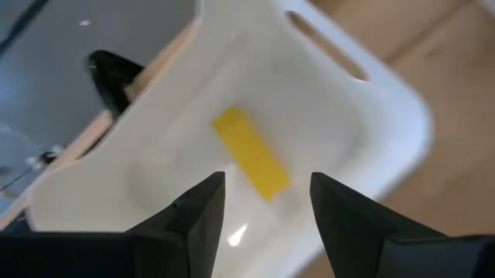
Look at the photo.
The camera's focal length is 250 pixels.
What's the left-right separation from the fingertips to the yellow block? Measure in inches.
left by 0.4 inches
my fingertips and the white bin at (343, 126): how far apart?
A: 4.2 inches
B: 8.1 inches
A
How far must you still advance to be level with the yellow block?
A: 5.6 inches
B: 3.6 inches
B
